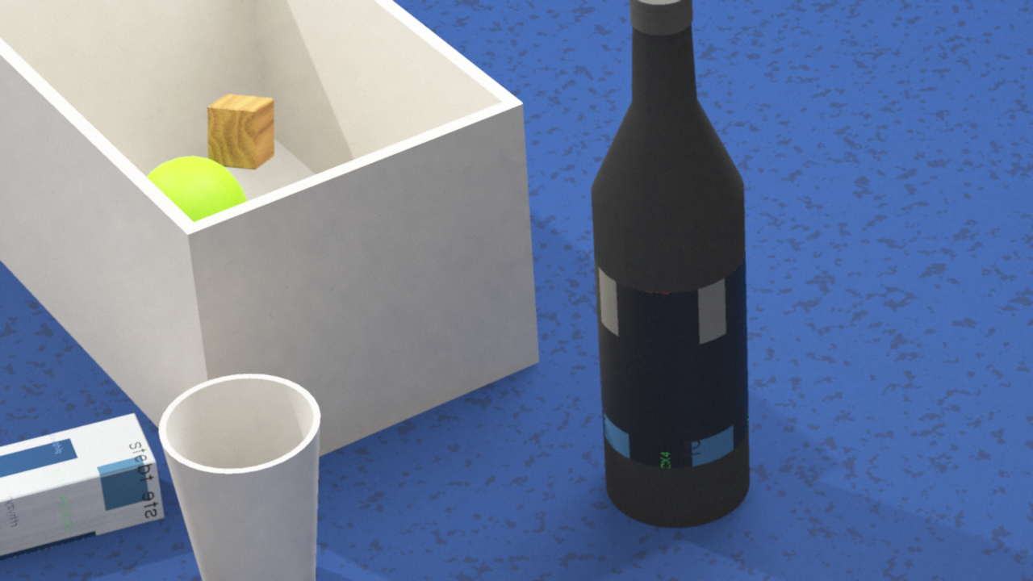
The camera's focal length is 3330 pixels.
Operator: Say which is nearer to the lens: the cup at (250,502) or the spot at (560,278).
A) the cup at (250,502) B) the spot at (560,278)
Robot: A
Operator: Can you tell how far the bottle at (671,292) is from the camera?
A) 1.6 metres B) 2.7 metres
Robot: A
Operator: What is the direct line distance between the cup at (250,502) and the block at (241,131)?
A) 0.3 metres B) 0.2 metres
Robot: A
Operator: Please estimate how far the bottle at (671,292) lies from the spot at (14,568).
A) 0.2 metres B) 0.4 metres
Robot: B
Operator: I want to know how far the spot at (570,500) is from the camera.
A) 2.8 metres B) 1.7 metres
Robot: B
